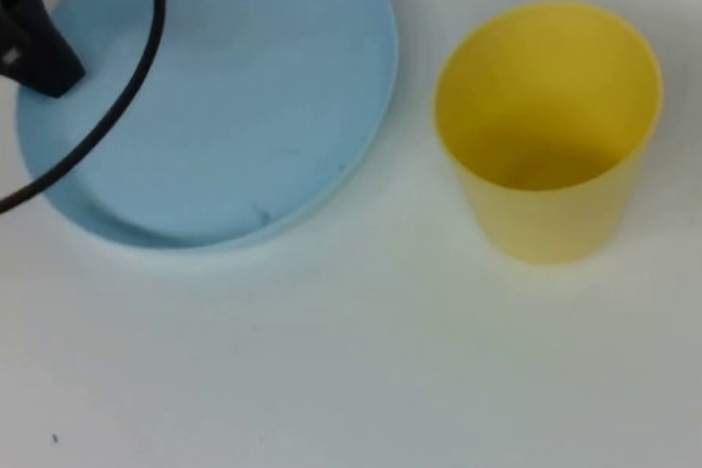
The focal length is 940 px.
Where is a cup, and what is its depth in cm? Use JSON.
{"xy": [549, 95], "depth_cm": 37.6}
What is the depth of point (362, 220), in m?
0.42
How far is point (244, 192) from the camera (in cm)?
43.4
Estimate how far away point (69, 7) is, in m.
0.49
